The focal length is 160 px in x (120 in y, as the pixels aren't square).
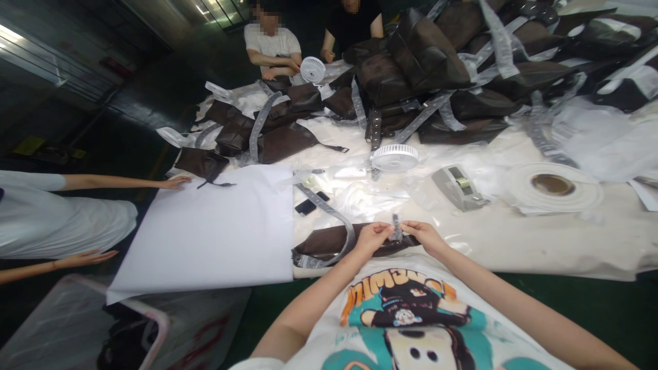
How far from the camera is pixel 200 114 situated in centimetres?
132.1

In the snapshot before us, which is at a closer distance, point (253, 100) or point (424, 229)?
point (424, 229)

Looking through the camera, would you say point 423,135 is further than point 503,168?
Yes

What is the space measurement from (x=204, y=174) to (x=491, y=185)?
135.8cm

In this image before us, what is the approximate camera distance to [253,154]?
89.5cm

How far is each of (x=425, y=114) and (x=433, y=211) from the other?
550 millimetres

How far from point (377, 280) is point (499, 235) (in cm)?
53.0

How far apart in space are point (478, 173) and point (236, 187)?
108.1 centimetres

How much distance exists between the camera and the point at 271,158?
35.43 inches

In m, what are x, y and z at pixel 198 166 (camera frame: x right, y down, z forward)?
(-0.807, -0.151, 0.953)

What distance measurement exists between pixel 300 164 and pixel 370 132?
40.0 centimetres

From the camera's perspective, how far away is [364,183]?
2.379 feet

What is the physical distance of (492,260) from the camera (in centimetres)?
50.3

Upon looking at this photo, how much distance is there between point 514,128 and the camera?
64.7cm

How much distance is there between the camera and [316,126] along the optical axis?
976mm

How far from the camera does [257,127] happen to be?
899 millimetres

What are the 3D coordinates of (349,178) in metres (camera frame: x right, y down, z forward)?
(0.066, -0.047, 0.746)

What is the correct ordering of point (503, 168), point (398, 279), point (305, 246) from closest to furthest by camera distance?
point (398, 279), point (305, 246), point (503, 168)

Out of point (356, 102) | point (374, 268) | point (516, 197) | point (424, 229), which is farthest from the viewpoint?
point (356, 102)

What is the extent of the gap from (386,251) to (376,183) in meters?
0.385

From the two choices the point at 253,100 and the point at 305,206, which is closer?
the point at 305,206

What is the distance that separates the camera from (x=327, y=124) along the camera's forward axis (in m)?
0.982

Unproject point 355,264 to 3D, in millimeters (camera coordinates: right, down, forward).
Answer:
(44, 230, 355)
